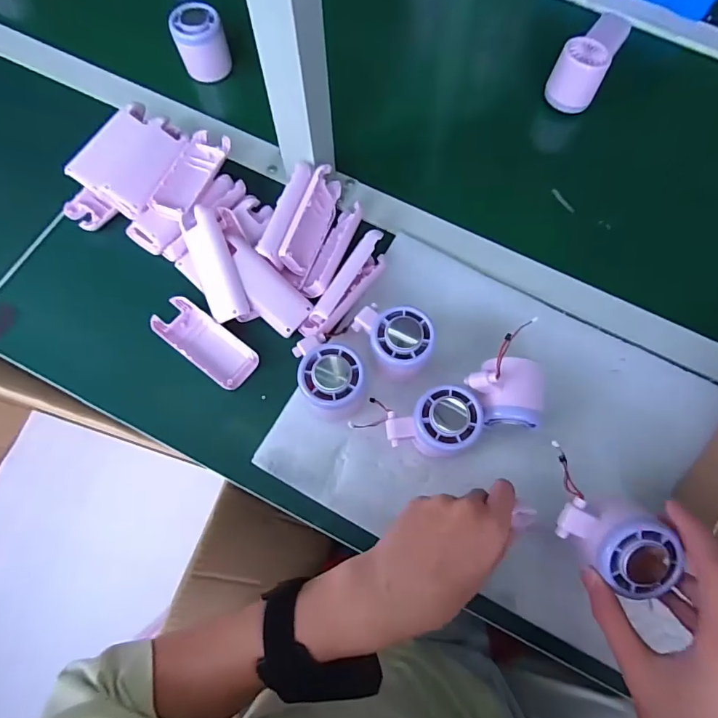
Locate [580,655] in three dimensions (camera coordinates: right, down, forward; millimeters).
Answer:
(173, 232, 329)

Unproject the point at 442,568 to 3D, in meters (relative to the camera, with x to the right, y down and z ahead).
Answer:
(0.055, 0.135, 0.279)

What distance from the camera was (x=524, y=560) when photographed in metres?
0.366

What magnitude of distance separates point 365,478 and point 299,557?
0.443ft

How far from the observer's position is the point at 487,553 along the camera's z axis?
0.939ft

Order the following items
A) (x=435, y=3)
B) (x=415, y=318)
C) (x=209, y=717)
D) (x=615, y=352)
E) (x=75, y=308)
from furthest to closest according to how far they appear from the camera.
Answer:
(x=435, y=3), (x=75, y=308), (x=615, y=352), (x=415, y=318), (x=209, y=717)

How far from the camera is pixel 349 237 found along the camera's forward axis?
1.485 feet

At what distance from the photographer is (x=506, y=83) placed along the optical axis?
80.1cm

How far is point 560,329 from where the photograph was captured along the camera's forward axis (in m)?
0.431

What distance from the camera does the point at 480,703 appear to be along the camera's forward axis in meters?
0.428

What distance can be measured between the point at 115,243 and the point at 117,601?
22.03 inches

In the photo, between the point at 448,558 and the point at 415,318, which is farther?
the point at 415,318

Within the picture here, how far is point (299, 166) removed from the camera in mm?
455

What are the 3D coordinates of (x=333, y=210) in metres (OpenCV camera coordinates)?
(-0.025, -0.154, 0.486)

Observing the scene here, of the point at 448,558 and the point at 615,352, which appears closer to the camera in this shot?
the point at 448,558

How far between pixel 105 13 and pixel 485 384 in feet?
4.637

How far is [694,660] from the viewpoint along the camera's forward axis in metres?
0.221

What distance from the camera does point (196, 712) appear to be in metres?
0.276

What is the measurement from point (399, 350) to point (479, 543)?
164mm

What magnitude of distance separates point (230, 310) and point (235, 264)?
0.044m

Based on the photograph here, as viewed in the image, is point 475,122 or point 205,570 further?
point 475,122

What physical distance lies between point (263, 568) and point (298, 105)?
44.2 cm

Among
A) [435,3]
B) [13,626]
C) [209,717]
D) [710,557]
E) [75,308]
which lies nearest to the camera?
[710,557]
